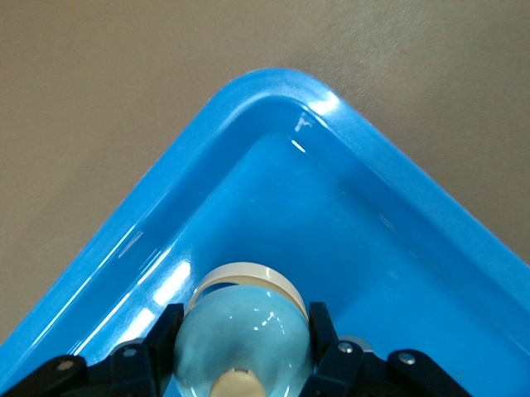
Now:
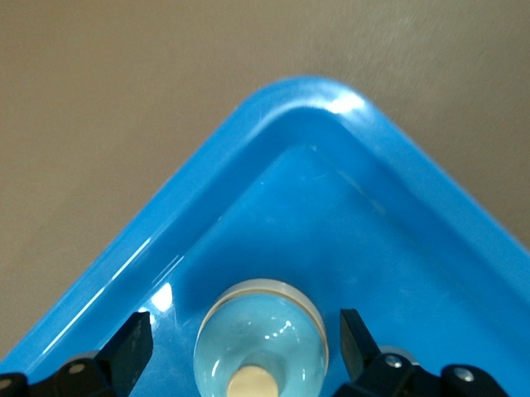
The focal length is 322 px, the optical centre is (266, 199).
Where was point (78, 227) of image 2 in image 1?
[68, 218]
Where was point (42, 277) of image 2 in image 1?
[37, 267]
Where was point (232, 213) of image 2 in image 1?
[213, 201]
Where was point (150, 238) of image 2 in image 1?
[134, 225]
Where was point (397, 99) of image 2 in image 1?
[365, 87]
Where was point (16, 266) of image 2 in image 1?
[12, 258]
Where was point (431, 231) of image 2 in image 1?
[397, 210]
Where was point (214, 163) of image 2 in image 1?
[190, 153]
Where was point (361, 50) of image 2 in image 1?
[330, 41]
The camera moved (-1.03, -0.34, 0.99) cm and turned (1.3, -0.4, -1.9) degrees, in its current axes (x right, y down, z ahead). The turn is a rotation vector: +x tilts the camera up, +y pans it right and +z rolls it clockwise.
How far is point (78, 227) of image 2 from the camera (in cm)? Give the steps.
Match in image 1: (68, 218)
Lens distortion: small
With the camera's turn undone = (68, 218) rotated by (-1.3, 0.4, 1.9) degrees = (70, 219)
Parallax in x = 70 − 78 = -8 px, too small to triangulate
Depth ≈ 17.5 cm
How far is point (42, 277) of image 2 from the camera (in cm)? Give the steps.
Match in image 1: (37, 267)
Lens distortion: small
With the camera's turn undone = (37, 267) rotated by (-1.3, 0.4, 1.9) degrees = (37, 267)
Parallax in y = 267 − 277 = -10 px
Pixels from centre = 267 − 199 = 68 px
Depth = (focal length × move down − pixels from centre × move ahead) / parallax = (322 × (-0.34) − 68 × 0.99) / (-10) = (-109.48 − 67.32) / (-10) = -176.8 / (-10) = 17.7 cm
